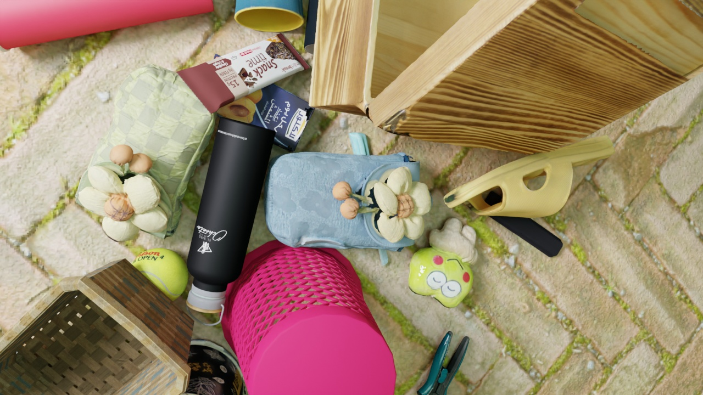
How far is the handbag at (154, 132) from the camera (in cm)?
52.8
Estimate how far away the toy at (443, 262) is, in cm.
66.6
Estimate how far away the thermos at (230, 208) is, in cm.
55.7
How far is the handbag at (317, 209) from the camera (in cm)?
58.1
